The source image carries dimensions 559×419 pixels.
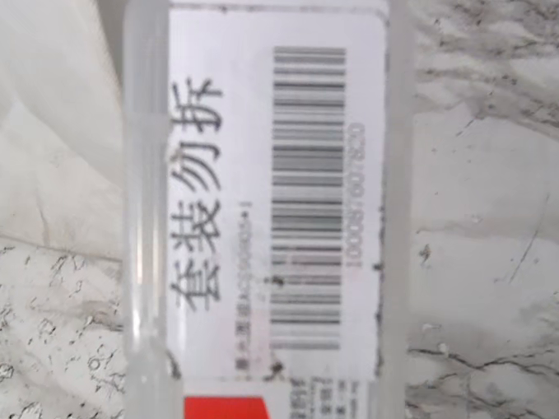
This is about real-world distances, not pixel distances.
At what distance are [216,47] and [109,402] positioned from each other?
0.22m

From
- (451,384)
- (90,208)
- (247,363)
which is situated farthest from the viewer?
(90,208)

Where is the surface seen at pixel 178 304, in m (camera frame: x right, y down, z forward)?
(-0.012, 0.010, 0.062)

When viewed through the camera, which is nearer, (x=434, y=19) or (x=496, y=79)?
(x=496, y=79)

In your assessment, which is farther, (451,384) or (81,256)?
(81,256)

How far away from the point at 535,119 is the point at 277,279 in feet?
0.96

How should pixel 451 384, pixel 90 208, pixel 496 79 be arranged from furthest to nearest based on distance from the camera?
pixel 496 79 → pixel 90 208 → pixel 451 384

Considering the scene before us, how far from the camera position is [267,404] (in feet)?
0.20

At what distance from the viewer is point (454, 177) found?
0.990 ft

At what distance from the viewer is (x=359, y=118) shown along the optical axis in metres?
0.07

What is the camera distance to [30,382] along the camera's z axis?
257mm

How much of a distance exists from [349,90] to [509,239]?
24.2cm

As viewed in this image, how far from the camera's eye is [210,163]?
0.212 ft

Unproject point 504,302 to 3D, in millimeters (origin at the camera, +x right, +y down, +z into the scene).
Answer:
(107, 42, 266)

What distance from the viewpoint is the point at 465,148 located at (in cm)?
31.0

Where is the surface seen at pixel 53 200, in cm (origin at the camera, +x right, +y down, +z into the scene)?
(-11.5, -0.3, 27.5)

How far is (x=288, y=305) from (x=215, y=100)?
0.078 ft

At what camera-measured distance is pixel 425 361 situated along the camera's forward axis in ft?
0.83

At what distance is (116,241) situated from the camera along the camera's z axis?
275 mm

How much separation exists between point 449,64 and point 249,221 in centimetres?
30.3

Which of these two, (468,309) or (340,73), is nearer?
(340,73)

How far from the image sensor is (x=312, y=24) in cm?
6.8

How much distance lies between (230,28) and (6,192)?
0.26 metres
